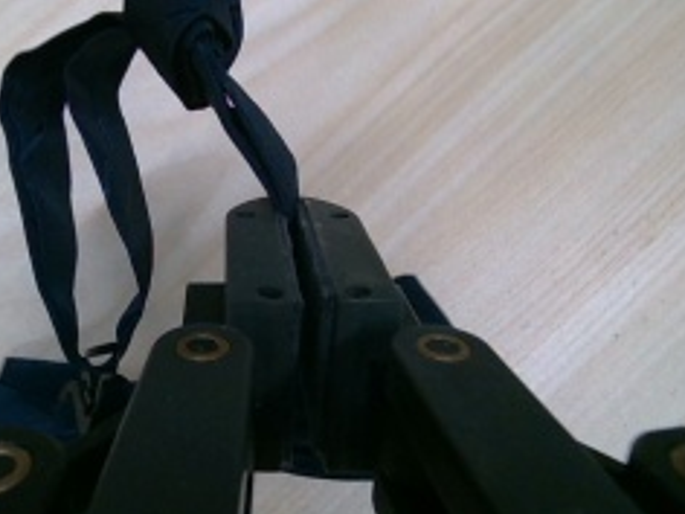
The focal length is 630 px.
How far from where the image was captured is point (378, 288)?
8.9cm

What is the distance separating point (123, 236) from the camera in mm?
152

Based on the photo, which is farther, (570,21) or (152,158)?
(570,21)

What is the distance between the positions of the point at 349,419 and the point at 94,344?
3.55 inches

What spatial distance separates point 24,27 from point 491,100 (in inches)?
5.22

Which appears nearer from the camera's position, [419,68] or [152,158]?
[152,158]

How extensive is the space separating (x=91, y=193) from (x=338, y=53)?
79 mm

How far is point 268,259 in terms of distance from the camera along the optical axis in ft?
0.31

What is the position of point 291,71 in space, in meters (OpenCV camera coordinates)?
(-0.015, -0.052, 0.176)

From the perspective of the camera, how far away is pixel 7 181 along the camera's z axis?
153 millimetres

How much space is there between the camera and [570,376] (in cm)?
17.8

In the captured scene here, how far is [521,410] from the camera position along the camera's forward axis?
69 mm

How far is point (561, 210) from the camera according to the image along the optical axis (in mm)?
186

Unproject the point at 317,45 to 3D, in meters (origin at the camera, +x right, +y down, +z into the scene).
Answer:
(-0.007, -0.060, 0.179)

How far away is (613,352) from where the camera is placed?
0.18 meters

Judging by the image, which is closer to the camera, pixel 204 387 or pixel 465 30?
pixel 204 387

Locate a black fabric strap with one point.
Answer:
(184, 4)
